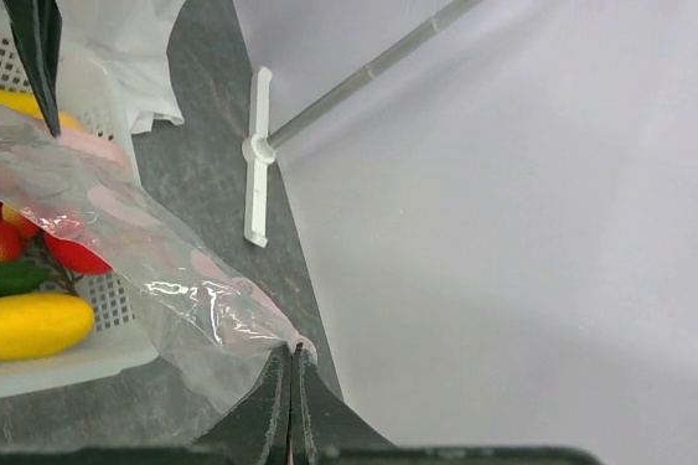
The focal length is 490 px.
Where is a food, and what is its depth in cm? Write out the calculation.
Position in the image: (32, 325)
Edge pixels: (18, 295), (24, 359)
Span in pixels = √((24 − 18)² + (359 − 295)²) = 64 px
Real span ≈ 6.0 cm
Depth = focal length × real span ÷ span in pixels = 490 × 6.0 ÷ 64 = 45.9 cm
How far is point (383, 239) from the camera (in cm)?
79.2
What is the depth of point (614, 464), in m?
0.619
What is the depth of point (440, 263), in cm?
73.6
